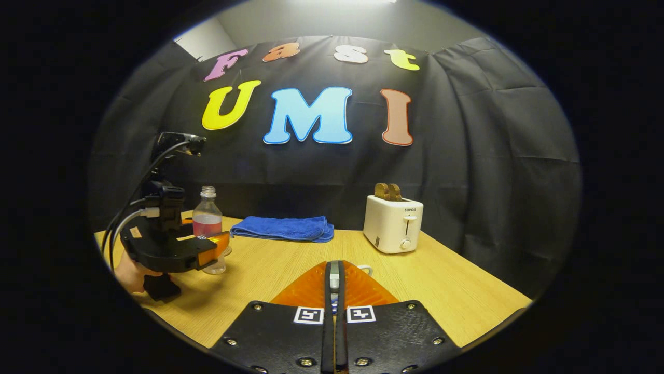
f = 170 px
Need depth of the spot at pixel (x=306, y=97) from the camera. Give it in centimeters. 61.2
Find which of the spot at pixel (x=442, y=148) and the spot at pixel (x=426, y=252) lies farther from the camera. spot at pixel (x=442, y=148)
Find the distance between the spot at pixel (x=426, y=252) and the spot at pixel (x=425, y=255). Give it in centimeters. 2.3
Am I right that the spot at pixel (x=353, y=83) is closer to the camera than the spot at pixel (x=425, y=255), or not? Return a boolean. False
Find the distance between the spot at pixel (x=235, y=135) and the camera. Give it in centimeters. 60.0
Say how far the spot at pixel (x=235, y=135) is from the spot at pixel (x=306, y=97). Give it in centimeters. 36.2
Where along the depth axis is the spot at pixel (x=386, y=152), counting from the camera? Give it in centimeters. 64.9
